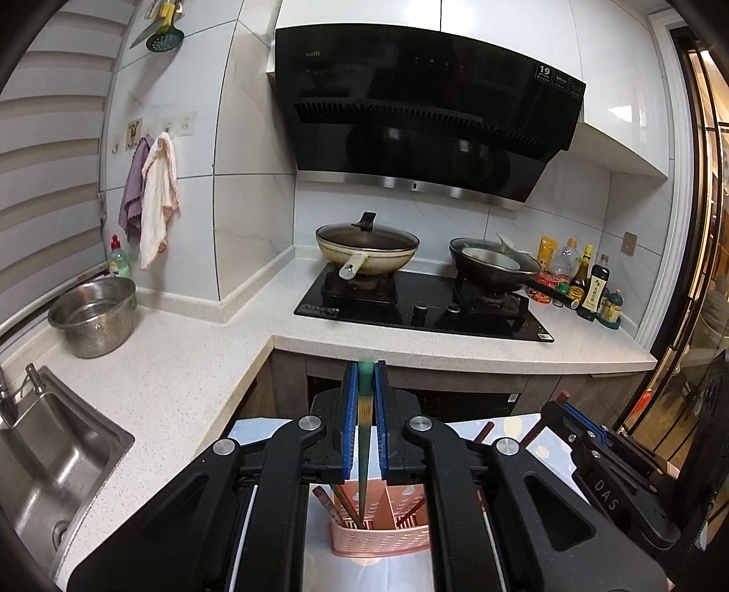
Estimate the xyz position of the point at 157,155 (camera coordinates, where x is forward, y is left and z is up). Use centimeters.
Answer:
(44.2, 46.8, 31.5)

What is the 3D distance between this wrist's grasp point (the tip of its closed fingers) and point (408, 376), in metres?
0.55

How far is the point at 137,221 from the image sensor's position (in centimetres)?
49.8

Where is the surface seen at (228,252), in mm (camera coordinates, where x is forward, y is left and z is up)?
(631, 337, 107)

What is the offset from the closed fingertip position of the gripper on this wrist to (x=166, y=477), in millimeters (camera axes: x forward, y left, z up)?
(118, 271, -214)

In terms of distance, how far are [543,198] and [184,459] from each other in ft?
4.55

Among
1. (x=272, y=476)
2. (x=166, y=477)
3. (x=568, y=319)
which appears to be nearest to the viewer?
(x=272, y=476)

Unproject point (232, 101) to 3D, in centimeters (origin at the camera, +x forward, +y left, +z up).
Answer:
(47.3, 30.3, 44.1)

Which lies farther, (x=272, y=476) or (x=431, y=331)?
(x=431, y=331)

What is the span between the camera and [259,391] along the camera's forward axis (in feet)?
1.89

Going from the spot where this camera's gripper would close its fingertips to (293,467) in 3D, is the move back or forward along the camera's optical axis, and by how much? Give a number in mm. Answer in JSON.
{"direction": "back", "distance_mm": 73}

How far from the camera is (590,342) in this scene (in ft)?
2.30

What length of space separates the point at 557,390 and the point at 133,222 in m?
1.24

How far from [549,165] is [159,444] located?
1477 mm

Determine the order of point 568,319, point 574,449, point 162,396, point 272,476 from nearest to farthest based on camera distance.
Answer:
point 272,476, point 574,449, point 162,396, point 568,319

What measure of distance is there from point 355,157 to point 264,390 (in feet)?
2.59

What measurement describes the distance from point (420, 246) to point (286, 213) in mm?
547

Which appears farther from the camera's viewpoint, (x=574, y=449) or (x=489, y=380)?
(x=489, y=380)

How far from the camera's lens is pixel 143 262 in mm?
487

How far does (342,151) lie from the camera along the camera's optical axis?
0.88 meters

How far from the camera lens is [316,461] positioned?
65 millimetres

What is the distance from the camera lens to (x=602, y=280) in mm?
783

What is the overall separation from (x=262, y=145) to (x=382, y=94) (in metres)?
0.36

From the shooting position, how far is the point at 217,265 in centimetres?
58.3

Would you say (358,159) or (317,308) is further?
(358,159)

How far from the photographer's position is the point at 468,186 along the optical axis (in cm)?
92.5

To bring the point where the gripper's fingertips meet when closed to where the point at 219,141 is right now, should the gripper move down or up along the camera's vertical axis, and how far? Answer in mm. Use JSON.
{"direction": "up", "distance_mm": 368}
